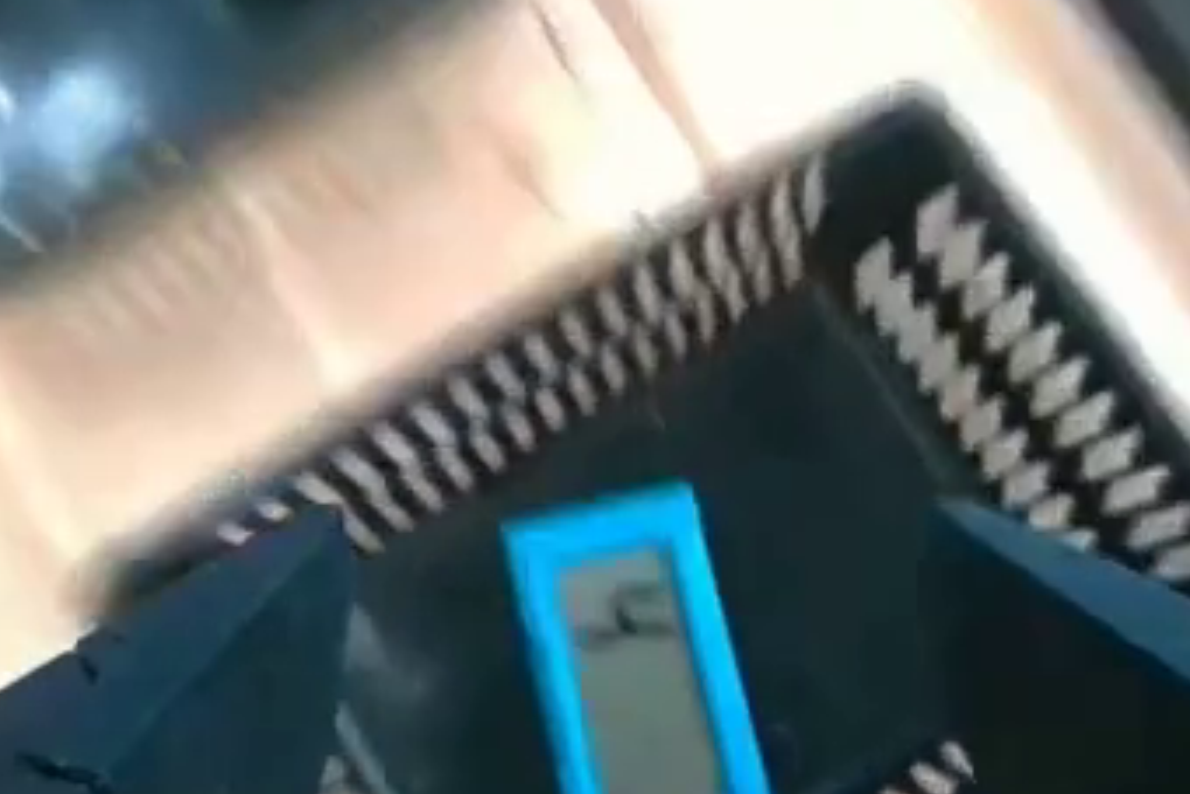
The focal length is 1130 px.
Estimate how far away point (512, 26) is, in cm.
24.8
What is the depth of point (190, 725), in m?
0.07
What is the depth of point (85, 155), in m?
0.23
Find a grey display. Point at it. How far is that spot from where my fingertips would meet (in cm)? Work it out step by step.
Where the fingertips would meet: pixel (659, 539), depth: about 10.9 cm
Grey display: pixel (645, 715), depth: about 19.9 cm
Ahead = object depth - fingertip depth = 19.9 - 10.9 = 9.0 cm
Right of the fingertips: about 0.6 cm
Down from the fingertips: about 4.7 cm
Distance = sqrt(ahead^2 + right^2 + down^2) = sqrt(9.0^2 + 0.6^2 + 4.7^2) = 10.2 cm
